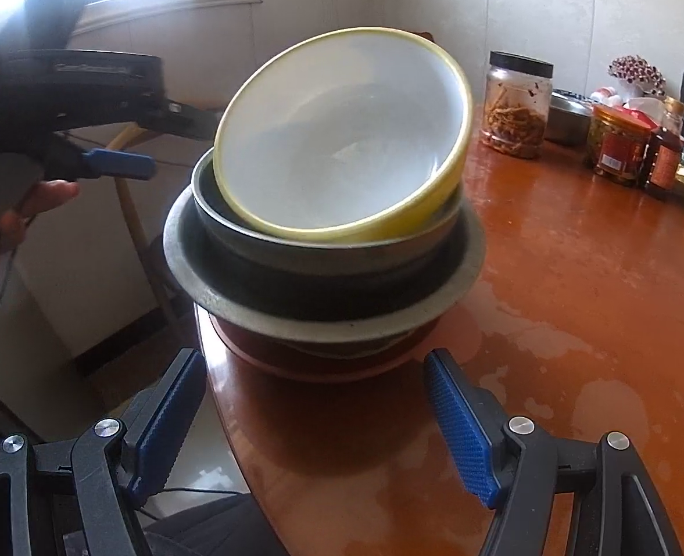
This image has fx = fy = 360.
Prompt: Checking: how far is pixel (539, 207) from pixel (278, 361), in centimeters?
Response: 30.5 cm.

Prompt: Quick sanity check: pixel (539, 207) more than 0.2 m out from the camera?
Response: Yes.

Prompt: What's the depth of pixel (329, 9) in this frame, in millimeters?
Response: 1035 mm.

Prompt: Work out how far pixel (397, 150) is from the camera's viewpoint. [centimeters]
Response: 16.2 cm.

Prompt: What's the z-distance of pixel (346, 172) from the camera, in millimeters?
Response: 170 mm.

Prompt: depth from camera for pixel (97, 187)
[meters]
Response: 0.778 m.

